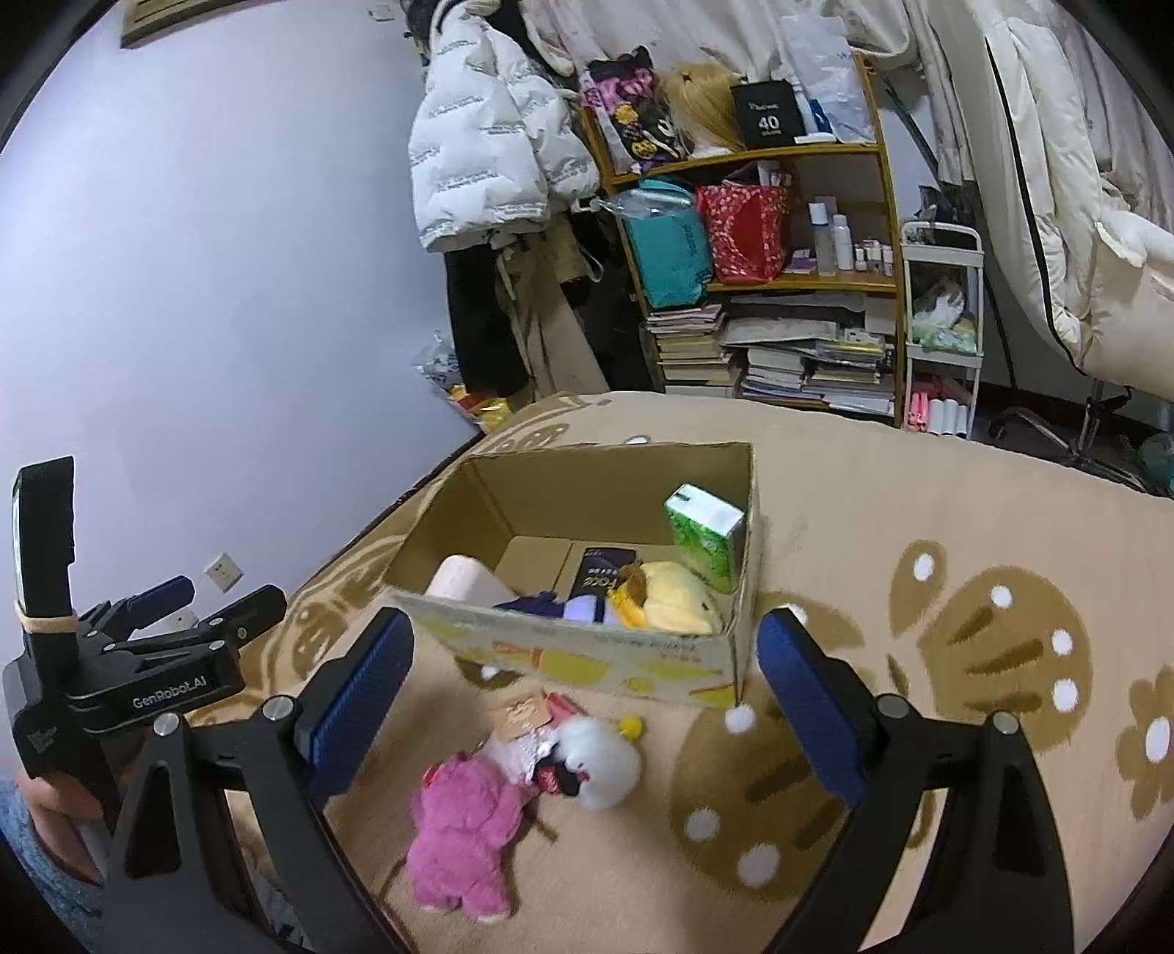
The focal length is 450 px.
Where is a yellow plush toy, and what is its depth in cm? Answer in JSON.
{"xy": [666, 597], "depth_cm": 26.0}
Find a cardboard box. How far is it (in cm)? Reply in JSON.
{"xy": [527, 511], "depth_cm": 41.5}
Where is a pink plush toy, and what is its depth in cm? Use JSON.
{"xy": [467, 813], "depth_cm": 21.0}
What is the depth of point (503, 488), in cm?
40.2
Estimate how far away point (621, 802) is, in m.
0.24
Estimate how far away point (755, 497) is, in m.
0.26
